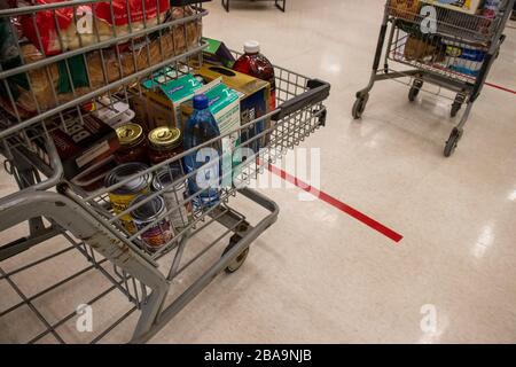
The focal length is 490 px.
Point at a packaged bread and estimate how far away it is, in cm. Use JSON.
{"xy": [96, 65], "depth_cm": 83.7}
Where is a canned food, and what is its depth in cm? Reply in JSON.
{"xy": [127, 189], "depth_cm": 98.7}
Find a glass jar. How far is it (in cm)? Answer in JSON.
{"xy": [131, 143], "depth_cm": 104.7}
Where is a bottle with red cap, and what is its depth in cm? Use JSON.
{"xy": [257, 68], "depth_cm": 117.8}
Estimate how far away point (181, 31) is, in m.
0.921
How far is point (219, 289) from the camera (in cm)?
138.9
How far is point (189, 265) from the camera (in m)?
1.446
